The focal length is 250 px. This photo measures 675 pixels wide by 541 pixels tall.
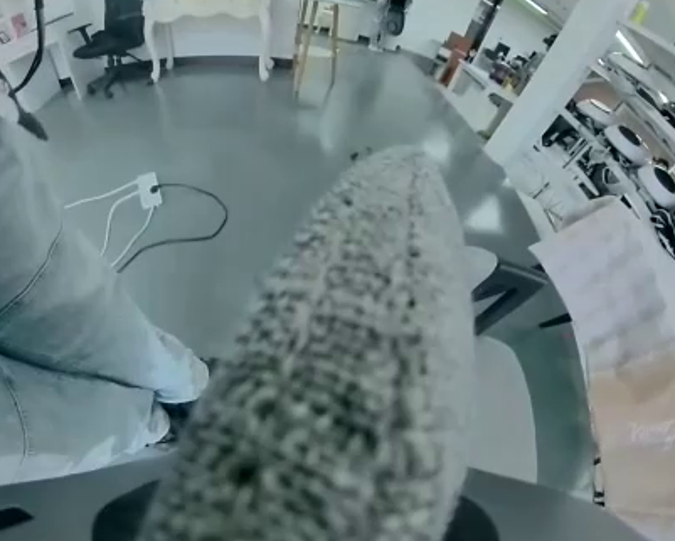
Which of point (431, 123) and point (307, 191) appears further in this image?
point (431, 123)

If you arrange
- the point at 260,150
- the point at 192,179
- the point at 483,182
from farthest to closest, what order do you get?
the point at 483,182, the point at 260,150, the point at 192,179

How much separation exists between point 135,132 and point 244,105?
757 mm

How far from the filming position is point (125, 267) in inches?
30.79

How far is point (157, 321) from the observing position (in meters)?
0.719

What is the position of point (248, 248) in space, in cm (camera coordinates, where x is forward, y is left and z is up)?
(97.5, 34.8, 9.4)

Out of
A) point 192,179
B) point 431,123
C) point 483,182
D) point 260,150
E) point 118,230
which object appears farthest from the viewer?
point 431,123

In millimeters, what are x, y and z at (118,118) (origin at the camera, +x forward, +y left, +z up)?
(1301, 1429, 1146)

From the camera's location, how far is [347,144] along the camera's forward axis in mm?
1603

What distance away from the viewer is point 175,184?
3.501ft

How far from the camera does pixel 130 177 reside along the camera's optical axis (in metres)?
1.024

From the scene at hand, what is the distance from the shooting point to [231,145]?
4.335ft

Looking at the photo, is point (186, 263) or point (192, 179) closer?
point (186, 263)

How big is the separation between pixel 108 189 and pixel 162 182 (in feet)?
0.936

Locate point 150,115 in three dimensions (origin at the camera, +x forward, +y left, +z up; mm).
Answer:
(1370, 1192, 1124)

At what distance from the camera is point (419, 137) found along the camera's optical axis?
78.04 inches

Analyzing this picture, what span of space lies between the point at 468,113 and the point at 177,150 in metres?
3.430

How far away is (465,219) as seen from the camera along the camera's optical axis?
4.890 ft

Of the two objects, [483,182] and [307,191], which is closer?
[307,191]

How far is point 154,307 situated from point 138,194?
621mm

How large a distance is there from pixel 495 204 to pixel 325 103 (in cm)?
144.2

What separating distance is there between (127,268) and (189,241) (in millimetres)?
269

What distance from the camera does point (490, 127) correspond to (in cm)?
329.7
